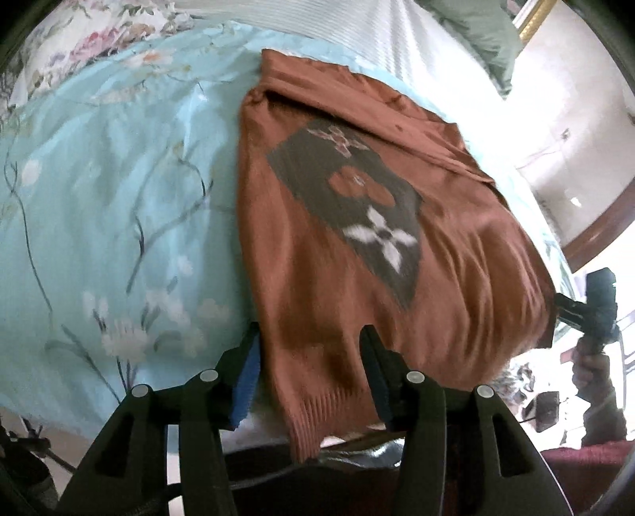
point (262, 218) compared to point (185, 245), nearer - Point (185, 245).
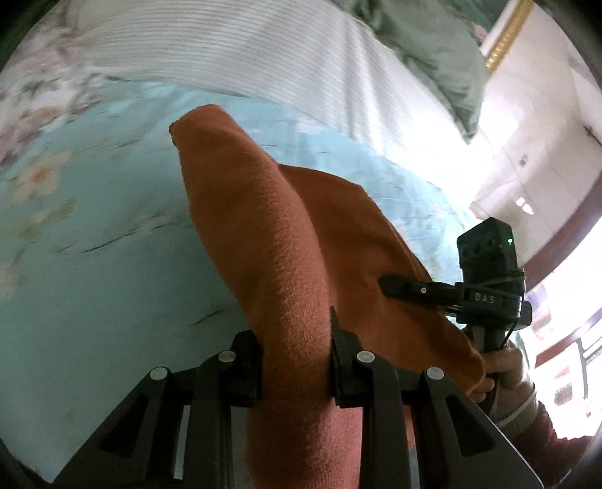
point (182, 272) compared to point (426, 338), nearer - Point (426, 338).
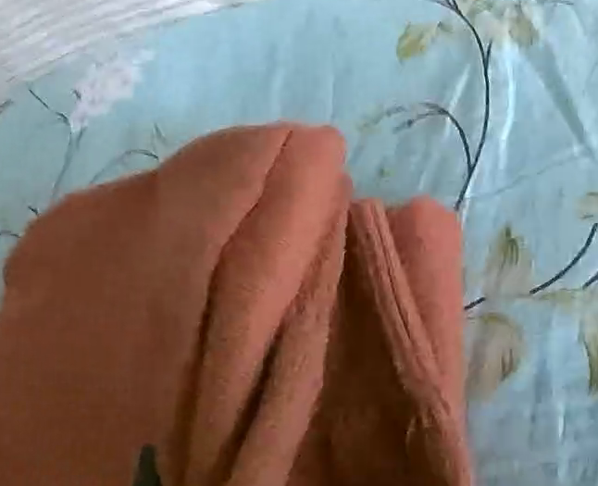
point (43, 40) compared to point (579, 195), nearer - Point (579, 195).
